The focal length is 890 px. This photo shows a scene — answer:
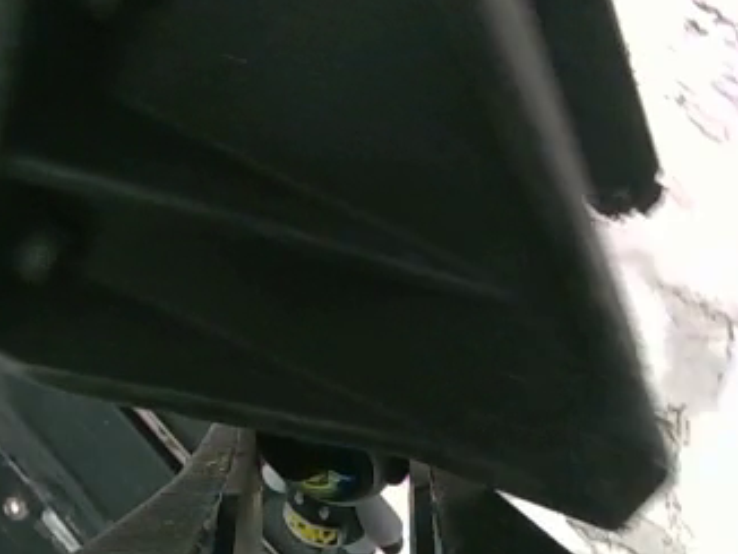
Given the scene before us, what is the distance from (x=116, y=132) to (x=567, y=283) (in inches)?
1.75

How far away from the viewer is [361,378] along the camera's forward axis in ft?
0.32

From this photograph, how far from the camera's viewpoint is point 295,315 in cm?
9.2

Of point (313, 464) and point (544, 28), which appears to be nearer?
point (313, 464)

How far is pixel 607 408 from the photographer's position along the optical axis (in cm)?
9.4

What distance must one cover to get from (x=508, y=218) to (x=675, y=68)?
24.1cm

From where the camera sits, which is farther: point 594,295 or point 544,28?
point 544,28

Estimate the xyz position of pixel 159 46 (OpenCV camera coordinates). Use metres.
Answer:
(-0.018, -0.020, 0.079)

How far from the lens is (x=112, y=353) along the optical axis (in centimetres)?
8.9

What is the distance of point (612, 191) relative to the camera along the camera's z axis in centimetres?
17.2

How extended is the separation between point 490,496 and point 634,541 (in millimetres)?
226

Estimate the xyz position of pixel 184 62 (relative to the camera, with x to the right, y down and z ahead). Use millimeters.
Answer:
(-16, -19, 80)

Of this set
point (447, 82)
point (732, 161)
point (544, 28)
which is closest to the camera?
point (447, 82)

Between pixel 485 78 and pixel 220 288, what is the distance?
3.5cm

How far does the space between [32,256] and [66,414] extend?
0.35m

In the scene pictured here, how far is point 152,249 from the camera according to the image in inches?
3.52

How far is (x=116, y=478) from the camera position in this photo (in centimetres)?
39.6

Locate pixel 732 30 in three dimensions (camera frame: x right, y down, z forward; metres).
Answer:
(0.119, -0.081, 0.291)

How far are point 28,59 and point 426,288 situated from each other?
42 millimetres

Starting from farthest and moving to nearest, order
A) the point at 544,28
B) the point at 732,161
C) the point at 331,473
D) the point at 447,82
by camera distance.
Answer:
the point at 732,161 → the point at 544,28 → the point at 331,473 → the point at 447,82

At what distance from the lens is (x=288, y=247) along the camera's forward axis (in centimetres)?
8.7

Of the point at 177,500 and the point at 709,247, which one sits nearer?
the point at 177,500

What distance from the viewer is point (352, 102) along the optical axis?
0.08 m
